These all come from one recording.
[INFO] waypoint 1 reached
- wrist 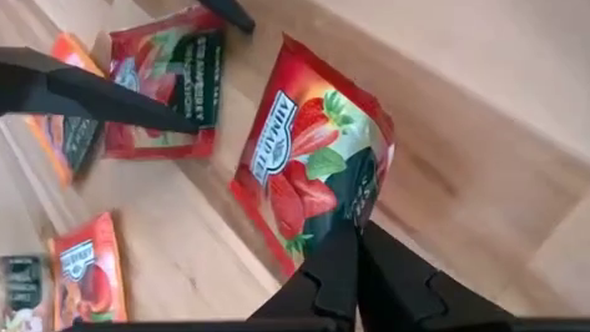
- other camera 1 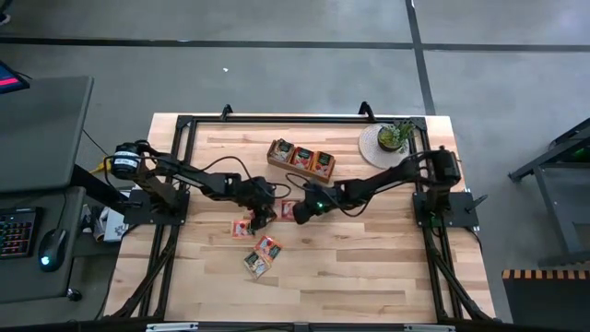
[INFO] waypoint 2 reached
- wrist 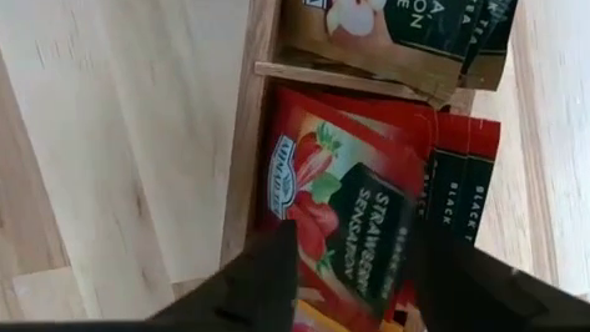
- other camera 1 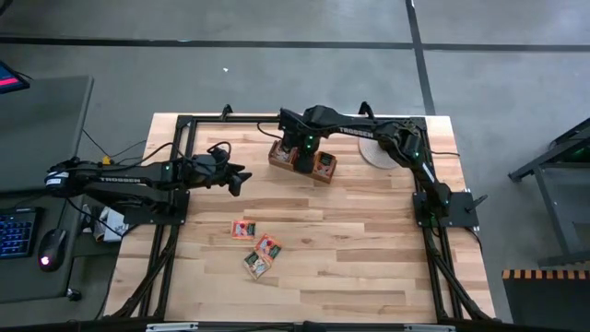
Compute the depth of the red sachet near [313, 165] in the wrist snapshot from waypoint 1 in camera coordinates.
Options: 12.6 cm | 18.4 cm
12.6 cm

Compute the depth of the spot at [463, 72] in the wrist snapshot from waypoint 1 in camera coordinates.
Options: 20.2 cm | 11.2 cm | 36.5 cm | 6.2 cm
11.2 cm

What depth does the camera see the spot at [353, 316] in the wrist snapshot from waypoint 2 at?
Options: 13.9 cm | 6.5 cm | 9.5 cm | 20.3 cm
13.9 cm

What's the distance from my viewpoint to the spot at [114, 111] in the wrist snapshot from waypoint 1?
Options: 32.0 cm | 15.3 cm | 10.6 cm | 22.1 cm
15.3 cm

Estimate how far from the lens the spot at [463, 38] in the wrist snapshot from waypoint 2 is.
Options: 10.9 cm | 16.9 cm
10.9 cm

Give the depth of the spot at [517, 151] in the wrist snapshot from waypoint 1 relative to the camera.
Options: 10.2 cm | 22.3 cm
10.2 cm

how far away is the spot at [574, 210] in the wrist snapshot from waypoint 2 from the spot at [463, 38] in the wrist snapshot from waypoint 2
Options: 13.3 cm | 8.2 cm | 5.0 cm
13.3 cm

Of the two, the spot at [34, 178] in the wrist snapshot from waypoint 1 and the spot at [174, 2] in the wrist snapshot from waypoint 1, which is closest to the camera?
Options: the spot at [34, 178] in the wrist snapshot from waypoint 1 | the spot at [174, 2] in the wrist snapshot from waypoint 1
the spot at [174, 2] in the wrist snapshot from waypoint 1

